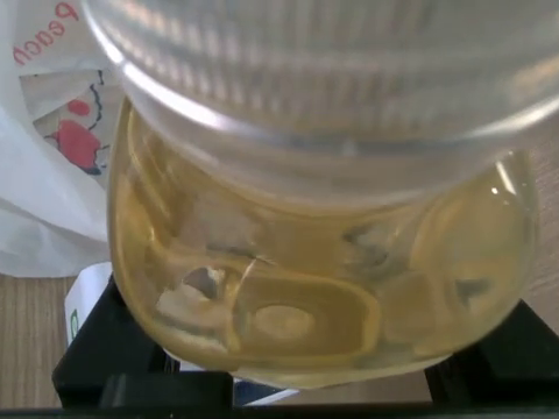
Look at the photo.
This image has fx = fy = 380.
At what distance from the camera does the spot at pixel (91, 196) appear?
218 millimeters.
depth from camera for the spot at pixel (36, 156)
202 millimeters.
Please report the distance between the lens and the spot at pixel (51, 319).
220 millimeters.
